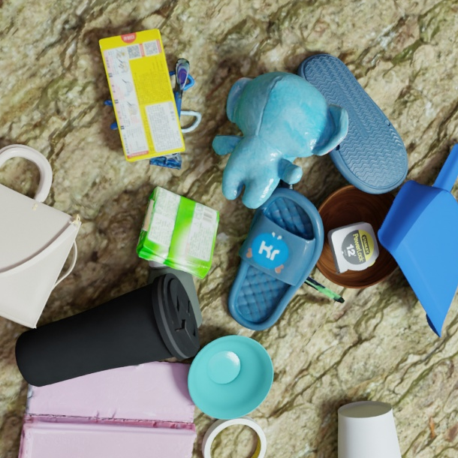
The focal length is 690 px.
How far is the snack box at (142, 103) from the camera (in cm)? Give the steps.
Edge pixels: (128, 33), (155, 156)
True span parallel to the image plane ~ 15.7 cm
Span in pixels = sqrt((155 - 128)**2 + (156 - 33)**2) = 126 px
Distance from the camera = focal length * true span / span in pixels = 690 * 15.7 / 126 = 86.0 cm
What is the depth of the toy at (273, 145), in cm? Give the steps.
Edge pixels: (213, 139), (343, 139)
True span parallel to the image plane ~ 16.8 cm
Span in pixels = 343 - 213 = 130 px
Distance from the camera = focal length * true span / span in pixels = 690 * 16.8 / 130 = 89.2 cm
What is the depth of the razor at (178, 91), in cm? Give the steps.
Edge pixels: (185, 59), (164, 167)
True span parallel to the image plane ~ 14.2 cm
Span in pixels = sqrt((185 - 164)**2 + (167 - 59)**2) = 110 px
Distance from the camera = focal length * true span / span in pixels = 690 * 14.2 / 110 = 89.1 cm
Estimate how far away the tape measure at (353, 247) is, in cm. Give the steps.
Edge pixels: (348, 225), (360, 271)
True span parallel to the image plane ~ 6.5 cm
Span in pixels = sqrt((360 - 348)**2 + (271 - 225)**2) = 48 px
Distance from the camera = focal length * true span / span in pixels = 690 * 6.5 / 48 = 93.4 cm
